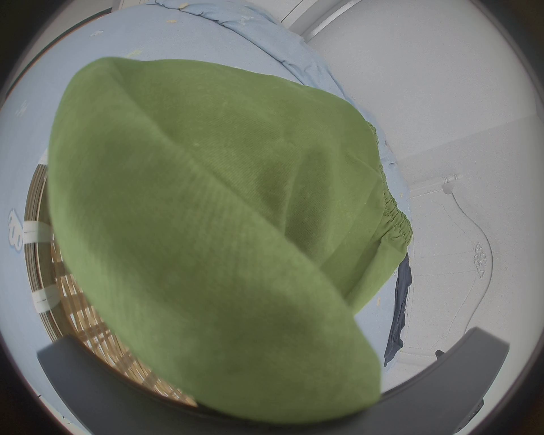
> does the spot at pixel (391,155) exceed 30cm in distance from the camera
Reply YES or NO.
YES
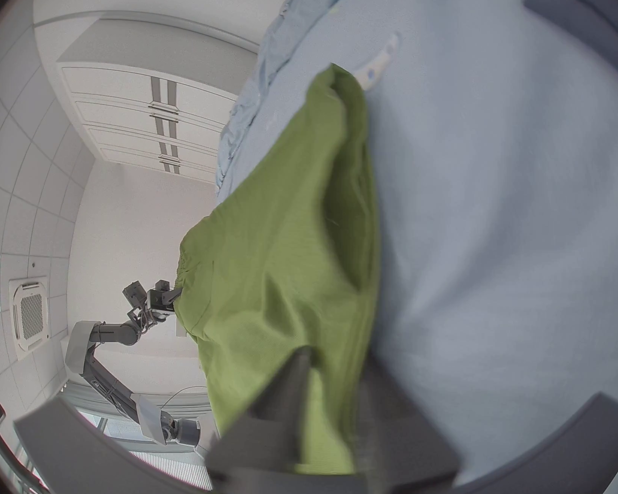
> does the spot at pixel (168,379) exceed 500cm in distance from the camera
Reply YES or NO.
NO
